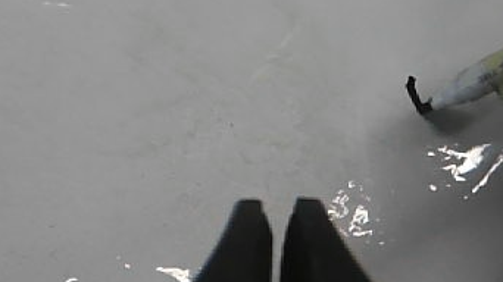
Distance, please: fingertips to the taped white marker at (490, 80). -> 23.7 centimeters.
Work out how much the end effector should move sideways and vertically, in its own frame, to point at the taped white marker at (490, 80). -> Right by 9.9 centimeters / down by 5.9 centimeters.
